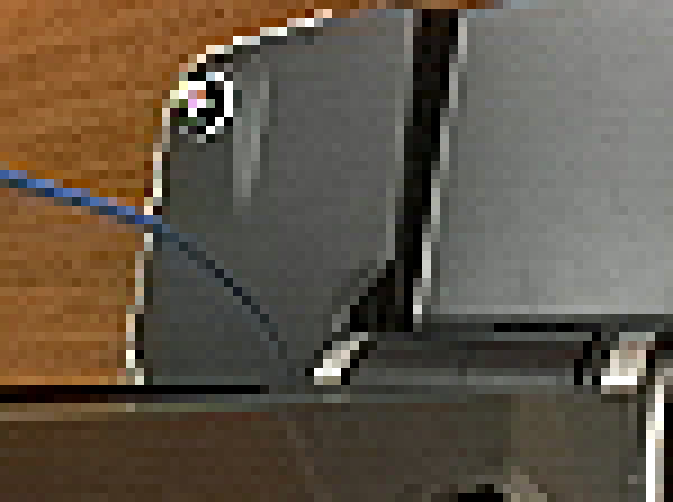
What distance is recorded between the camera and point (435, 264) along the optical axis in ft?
1.703

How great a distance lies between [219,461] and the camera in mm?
161

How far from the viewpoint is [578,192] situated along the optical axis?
478mm

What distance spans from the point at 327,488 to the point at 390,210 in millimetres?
350

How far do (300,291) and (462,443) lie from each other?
0.327 meters

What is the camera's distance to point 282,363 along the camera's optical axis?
550 millimetres

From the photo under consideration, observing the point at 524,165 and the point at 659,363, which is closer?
the point at 659,363

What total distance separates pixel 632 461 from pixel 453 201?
24.3 cm

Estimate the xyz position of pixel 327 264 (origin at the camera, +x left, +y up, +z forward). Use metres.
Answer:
(0.005, -0.009, 0.543)

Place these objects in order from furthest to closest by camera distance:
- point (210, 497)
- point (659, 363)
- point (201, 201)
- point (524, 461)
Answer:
point (201, 201)
point (659, 363)
point (524, 461)
point (210, 497)

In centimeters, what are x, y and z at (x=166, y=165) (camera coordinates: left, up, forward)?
(12.8, 6.4, 65.4)

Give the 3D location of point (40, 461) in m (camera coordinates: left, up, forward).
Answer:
(0.046, -0.034, 0.135)

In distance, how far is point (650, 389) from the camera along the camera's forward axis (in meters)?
0.326

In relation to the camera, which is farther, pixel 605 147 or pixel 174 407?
pixel 605 147

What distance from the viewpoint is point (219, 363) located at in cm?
58.4

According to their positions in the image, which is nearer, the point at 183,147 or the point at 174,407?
the point at 174,407

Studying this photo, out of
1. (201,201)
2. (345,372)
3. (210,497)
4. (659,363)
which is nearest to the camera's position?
(210,497)

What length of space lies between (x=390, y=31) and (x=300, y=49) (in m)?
0.076

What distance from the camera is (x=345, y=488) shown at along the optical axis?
0.621 feet

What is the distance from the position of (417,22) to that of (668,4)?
0.157m

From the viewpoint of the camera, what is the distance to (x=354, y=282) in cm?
52.7

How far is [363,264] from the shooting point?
1.728ft

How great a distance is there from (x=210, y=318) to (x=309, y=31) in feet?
0.701
